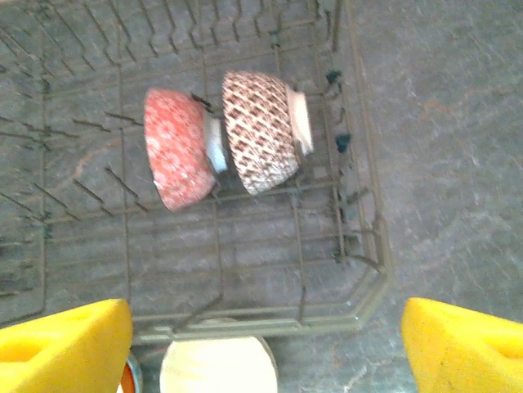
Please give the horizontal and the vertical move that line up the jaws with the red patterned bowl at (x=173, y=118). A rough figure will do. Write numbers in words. three inches to the left, one inch up
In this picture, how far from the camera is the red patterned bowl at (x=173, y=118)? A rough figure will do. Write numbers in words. ten inches
